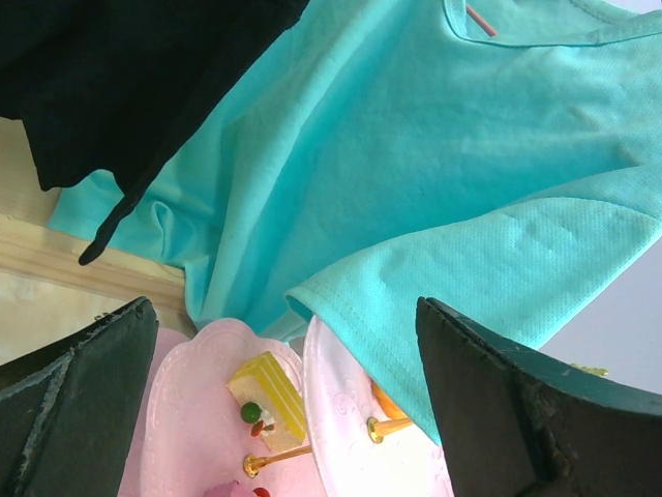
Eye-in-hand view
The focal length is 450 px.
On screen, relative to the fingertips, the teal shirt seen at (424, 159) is higher.
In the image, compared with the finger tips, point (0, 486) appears lower.
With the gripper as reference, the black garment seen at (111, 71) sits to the left.
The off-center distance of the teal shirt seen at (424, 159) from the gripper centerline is 9 cm right.
